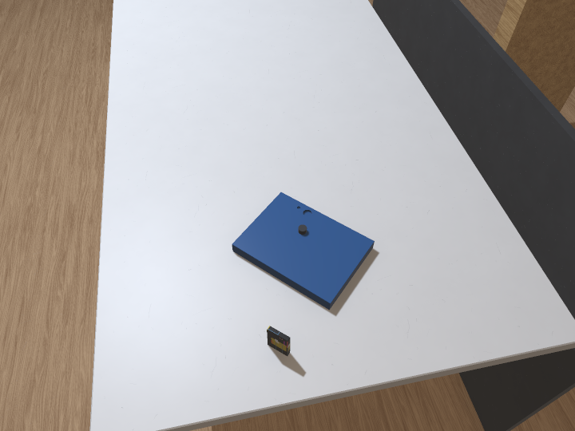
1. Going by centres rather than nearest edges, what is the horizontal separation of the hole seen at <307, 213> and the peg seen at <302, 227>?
0.04 m
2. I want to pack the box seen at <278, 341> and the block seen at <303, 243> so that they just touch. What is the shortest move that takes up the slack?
0.10 m
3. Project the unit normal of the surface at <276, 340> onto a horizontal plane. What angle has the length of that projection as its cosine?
1 degree
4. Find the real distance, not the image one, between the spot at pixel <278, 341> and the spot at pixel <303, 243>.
0.20 m
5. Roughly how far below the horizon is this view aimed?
51 degrees
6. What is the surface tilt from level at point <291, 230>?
0 degrees
